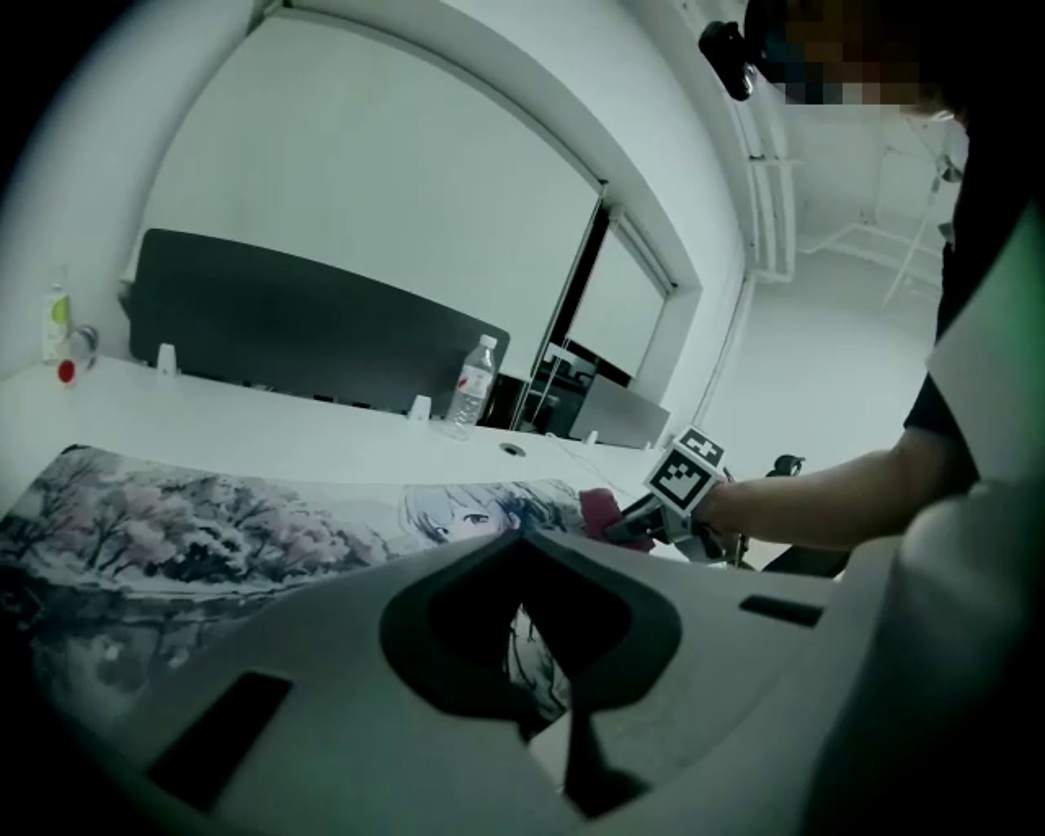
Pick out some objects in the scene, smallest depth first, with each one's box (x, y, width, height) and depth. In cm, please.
clear plastic bottle: [444, 335, 52, 106], 48.6 cm
dark gray desk divider: [570, 376, 99, 73], 100.2 cm
white roller blind: [568, 227, 97, 149], 116.4 cm

